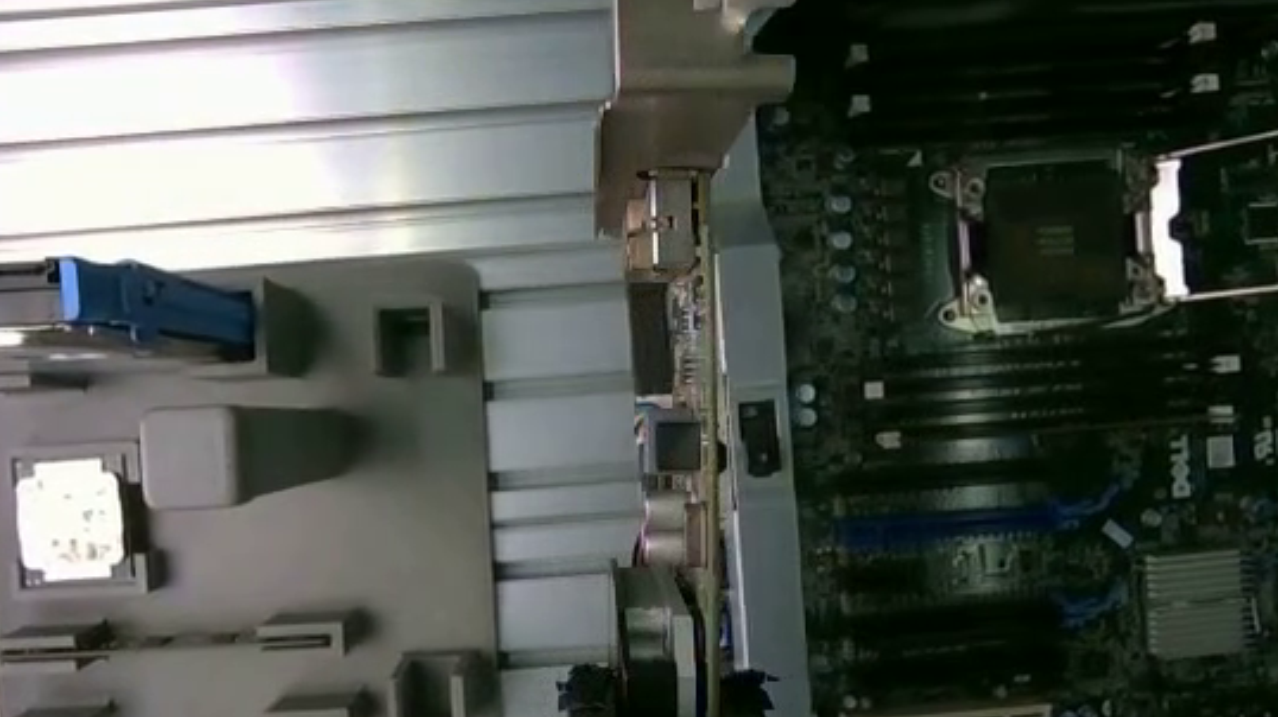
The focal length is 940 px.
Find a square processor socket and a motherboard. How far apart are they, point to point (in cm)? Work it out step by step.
Square processor socket: at (1055, 231), depth: about 39.1 cm
Motherboard: at (1082, 319), depth: about 39.2 cm
Gap in the image plane: about 3.9 cm
Depth gap = 39.2 - 39.1 = 0.1 cm
Straight-line distance = sqrt(gap in the image plane^2 + depth gap^2) = sqrt(3.9^2 + 0.1^2) = 3.9 cm
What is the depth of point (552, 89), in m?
0.406
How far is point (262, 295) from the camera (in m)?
0.365
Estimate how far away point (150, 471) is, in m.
0.264
